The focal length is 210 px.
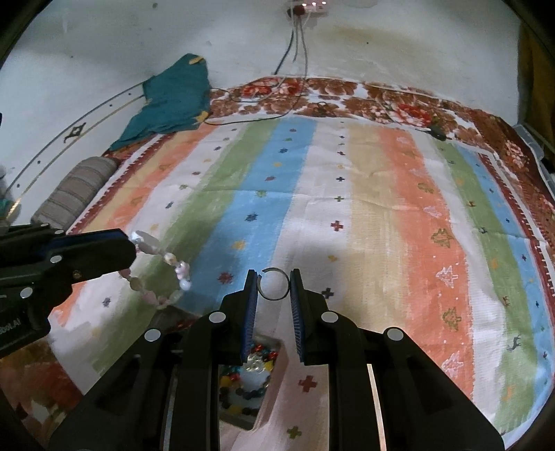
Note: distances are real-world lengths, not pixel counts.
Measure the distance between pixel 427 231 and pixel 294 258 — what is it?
23.3 centimetres

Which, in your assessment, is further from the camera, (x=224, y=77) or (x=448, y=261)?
(x=224, y=77)

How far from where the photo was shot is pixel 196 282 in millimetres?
284

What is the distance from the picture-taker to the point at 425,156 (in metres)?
0.449

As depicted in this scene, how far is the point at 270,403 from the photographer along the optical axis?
0.143 meters

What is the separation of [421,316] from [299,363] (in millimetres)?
167

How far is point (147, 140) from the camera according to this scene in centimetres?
71.4

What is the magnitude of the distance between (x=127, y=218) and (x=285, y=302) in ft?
1.297

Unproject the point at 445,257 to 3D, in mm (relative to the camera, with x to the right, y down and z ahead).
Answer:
(267, 48, 259)

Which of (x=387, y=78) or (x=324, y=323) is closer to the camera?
(x=324, y=323)

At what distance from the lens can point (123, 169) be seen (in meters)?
0.584

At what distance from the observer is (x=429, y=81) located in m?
0.595

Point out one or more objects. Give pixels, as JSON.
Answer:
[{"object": "bracelet", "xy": [163, 274]}, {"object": "thin open metal ring", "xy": [274, 284]}, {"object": "rolled grey pillow", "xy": [76, 198]}]

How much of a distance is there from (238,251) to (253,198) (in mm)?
118

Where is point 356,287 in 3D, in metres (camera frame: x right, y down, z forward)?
(0.102, 0.078, 0.255)

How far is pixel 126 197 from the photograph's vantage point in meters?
0.460

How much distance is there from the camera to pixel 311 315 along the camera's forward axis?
0.082 metres

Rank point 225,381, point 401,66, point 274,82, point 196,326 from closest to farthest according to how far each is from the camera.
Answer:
point 196,326
point 225,381
point 401,66
point 274,82
